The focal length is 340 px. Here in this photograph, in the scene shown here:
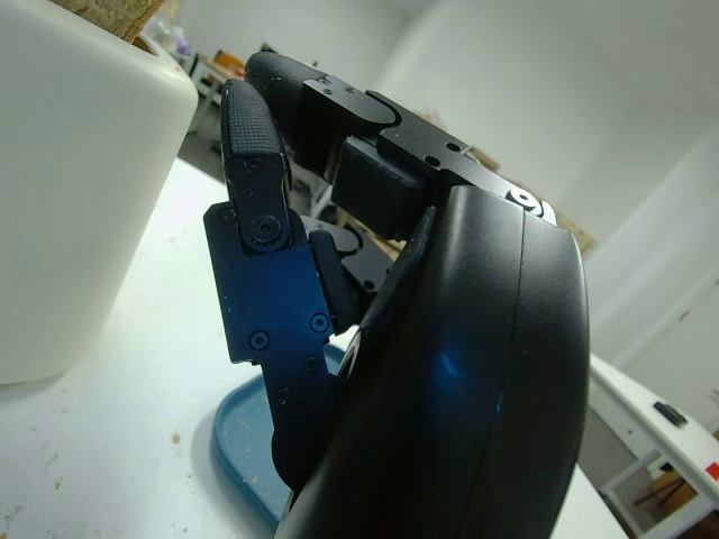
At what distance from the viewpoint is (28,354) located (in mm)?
152

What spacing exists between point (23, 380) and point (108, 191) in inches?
4.15

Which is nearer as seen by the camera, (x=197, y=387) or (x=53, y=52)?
(x=53, y=52)

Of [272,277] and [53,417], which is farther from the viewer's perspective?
[53,417]

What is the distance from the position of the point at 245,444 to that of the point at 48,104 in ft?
0.628

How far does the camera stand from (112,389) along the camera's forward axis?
0.193 meters

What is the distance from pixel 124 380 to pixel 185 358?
0.044m

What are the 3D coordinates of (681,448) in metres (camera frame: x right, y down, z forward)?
(1.031, 0.570, 1.012)

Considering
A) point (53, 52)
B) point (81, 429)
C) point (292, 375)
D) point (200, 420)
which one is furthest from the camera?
point (200, 420)

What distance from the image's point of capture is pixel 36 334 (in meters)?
0.150

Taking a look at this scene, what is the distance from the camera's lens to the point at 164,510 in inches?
6.29

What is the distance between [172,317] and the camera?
0.266 metres

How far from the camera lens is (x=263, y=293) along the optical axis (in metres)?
0.077

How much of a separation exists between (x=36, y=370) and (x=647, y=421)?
5.069ft

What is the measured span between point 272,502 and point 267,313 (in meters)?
0.161

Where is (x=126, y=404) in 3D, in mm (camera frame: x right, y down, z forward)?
(-127, 79, 190)

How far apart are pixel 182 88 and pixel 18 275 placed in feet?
0.325

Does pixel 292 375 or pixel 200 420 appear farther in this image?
pixel 200 420

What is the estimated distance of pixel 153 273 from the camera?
0.297 meters

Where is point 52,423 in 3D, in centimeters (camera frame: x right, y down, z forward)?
(-14.5, 7.7, 16.1)

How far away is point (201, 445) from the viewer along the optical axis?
19.6 cm

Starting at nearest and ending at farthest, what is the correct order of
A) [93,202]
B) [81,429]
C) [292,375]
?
[292,375], [93,202], [81,429]

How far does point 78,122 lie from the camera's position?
115 mm
